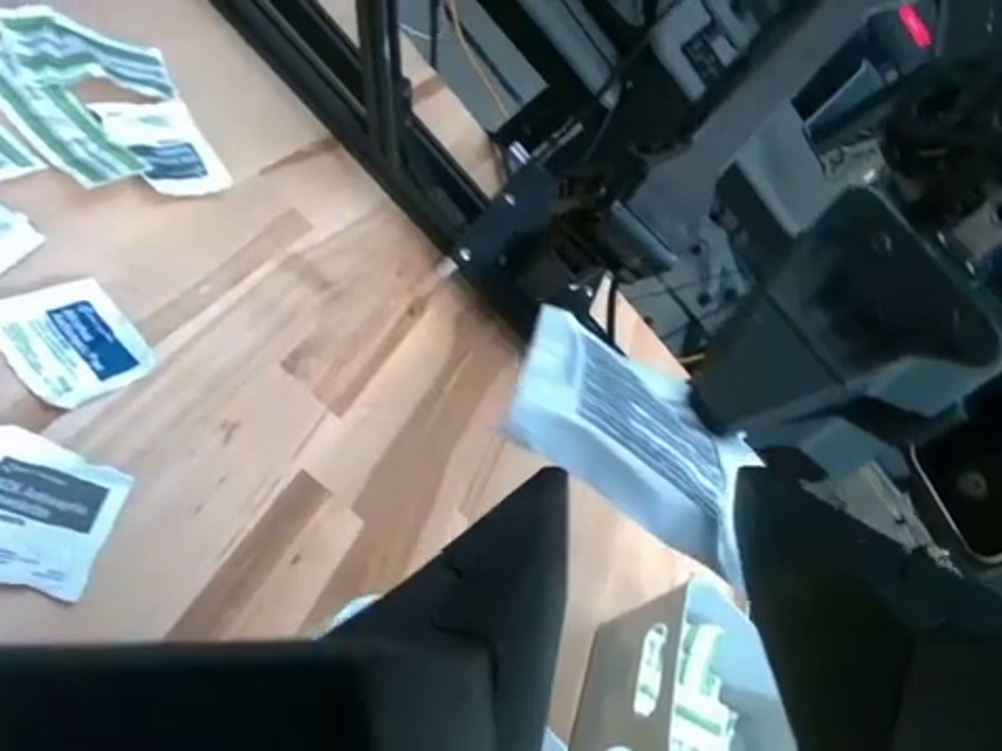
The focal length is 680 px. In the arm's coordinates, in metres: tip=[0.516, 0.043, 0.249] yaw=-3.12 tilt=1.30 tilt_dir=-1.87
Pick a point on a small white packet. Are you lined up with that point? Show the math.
Small white packet: at (21, 520)
Where the gripper would land, going straight down: below the picture
Error right in the picture ≈ -0.058 m
Error up in the picture ≈ 0.071 m
Picture right, in the arm's axes = (cos(yaw), sin(yaw)) = (cos(-3.12), sin(-3.12)) = (-1.000, -0.022)
Picture up, in the arm's axes = (-sin(yaw), cos(yaw)) = (0.022, -1.000)
Move = error right × picture right + error up × picture up = -0.058 × (-1.000, -0.022) + 0.071 × (0.022, -1.000) = (0.060, -0.070) m
Goal = tip + move = (0.516, 0.043) + (0.060, -0.070) = (0.576, -0.027) m
Distance to move = √(0.060² + (-0.070)²) = 0.092 m
Lined up (within 0.02 m)? 0.092 ≥ 0.02, so no
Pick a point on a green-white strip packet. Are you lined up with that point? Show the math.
Green-white strip packet: at (44, 111)
Where the gripper would land, going straight down: below the picture
Error right in the picture ≈ -0.150 m
Error up in the picture ≈ 0.245 m
Picture right, in the arm's axes = (cos(yaw), sin(yaw)) = (cos(-3.12), sin(-3.12)) = (-1.000, -0.022)
Picture up, in the arm's axes = (-sin(yaw), cos(yaw)) = (0.022, -1.000)
Move = error right × picture right + error up × picture up = -0.150 × (-1.000, -0.022) + 0.245 × (0.022, -1.000) = (0.155, -0.242) m
Goal = tip + move = (0.516, 0.043) + (0.155, -0.242) = (0.671, -0.199) m
Distance to move = √(0.155² + (-0.242)²) = 0.287 m
Lined up (within 0.02 m)? 0.287 ≥ 0.02, so no
